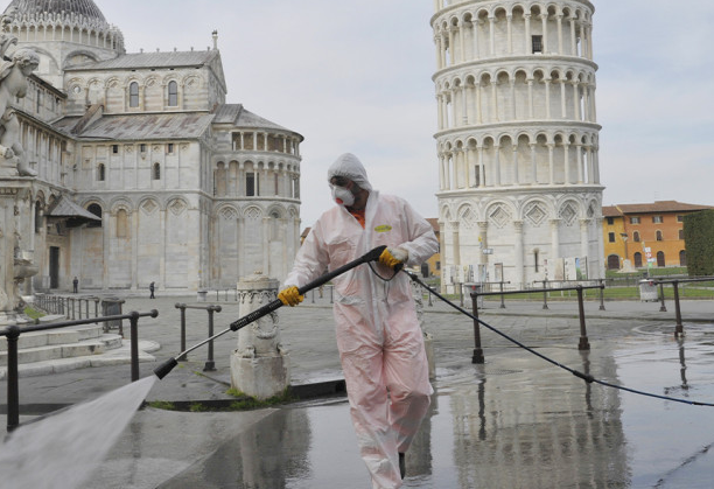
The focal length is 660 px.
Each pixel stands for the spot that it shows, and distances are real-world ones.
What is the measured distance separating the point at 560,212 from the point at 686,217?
816 centimetres

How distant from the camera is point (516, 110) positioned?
46671 mm

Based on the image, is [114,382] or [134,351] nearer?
[134,351]

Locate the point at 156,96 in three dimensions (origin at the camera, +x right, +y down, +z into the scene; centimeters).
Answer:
(-1905, -1412, 6286)

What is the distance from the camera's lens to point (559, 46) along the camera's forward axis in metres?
46.5

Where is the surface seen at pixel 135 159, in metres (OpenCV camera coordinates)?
(-19.00, -7.33, 56.84)

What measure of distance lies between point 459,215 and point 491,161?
4.64 metres

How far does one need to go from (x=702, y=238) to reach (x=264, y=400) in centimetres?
4013

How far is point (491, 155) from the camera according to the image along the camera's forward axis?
47.6 metres

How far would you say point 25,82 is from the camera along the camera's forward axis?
11.0 meters

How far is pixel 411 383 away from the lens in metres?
3.94

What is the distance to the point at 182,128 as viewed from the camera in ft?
193

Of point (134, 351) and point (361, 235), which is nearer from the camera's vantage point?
point (361, 235)

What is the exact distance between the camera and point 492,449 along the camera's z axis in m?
4.73

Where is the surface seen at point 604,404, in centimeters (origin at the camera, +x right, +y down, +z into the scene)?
(232, 149, 610)

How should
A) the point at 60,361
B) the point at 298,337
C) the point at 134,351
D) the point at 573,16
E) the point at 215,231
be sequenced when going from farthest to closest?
1. the point at 215,231
2. the point at 573,16
3. the point at 298,337
4. the point at 60,361
5. the point at 134,351

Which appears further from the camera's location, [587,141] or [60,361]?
[587,141]

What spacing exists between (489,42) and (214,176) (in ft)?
97.4

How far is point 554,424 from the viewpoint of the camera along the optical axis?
17.7 feet

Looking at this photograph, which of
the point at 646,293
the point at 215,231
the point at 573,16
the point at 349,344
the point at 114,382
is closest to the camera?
the point at 349,344

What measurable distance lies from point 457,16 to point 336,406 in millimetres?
45374

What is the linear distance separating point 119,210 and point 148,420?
5408cm

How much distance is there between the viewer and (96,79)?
6270cm
